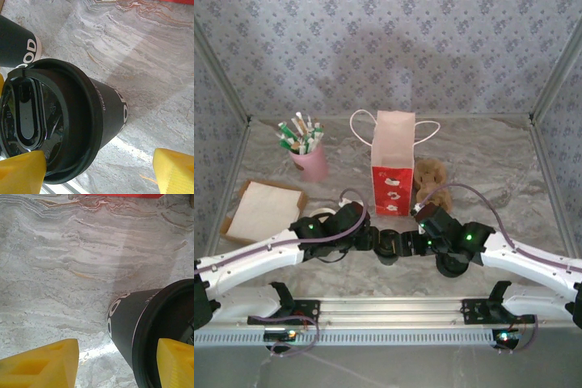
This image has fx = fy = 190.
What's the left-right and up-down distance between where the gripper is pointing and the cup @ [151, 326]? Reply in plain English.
You'd go 1.8 centimeters right and 0.4 centimeters up.
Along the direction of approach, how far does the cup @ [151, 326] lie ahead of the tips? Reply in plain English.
Close to 1.3 centimeters.
